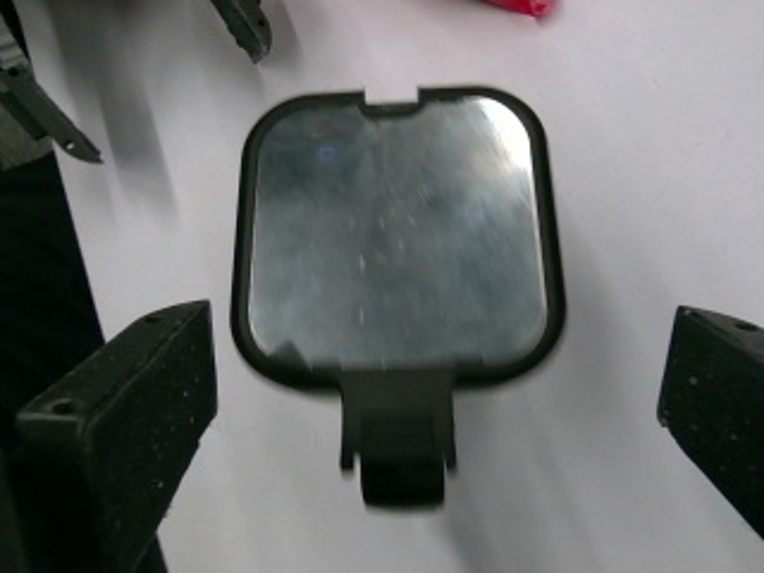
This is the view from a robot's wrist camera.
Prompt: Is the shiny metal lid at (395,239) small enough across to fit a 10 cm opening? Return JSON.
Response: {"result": true}

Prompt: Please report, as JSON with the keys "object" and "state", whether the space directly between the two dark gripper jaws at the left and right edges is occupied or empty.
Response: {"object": "space between the gripper jaws", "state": "occupied"}

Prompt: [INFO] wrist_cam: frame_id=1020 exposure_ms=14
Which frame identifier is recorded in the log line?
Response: Frame 1020

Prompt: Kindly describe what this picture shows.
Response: The picture shows a shiny, rounded-square panel with a black rim and a black clip-like piece on a white surface, with dark gripper jaws on either side, other dark tool-like parts at the upper left and a bit of red at the top.

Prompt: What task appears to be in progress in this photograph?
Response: A gripper with its jaws apart appears to be positioned to grasp an item lying on a white surface.

